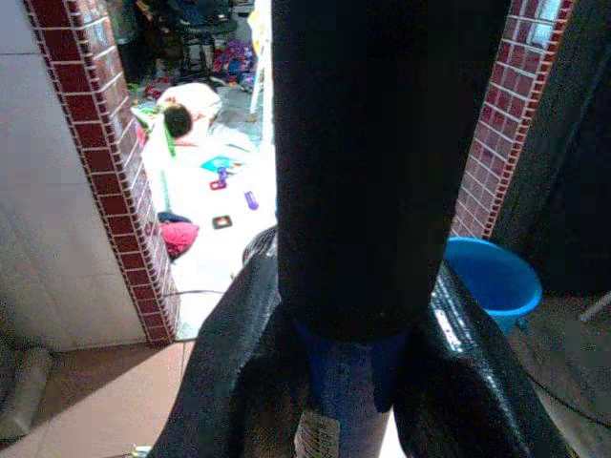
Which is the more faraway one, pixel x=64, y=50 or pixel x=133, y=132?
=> pixel x=133, y=132
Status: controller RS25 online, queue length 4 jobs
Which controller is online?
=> The controller that is online is RS25.
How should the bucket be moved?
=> Grip it firmly by the rim and keep it upright in case there is something inside.
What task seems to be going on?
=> A gripper seems to be holding or moving a blue cylindrical object with a label near a doorway.
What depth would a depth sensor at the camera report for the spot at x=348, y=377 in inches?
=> 2.5in
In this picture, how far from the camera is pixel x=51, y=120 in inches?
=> 26.2in
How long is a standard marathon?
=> A standard marathon is 42.195 kilometres long.
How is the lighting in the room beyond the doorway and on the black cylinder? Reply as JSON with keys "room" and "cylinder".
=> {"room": "overexposed", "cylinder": "very dark"}
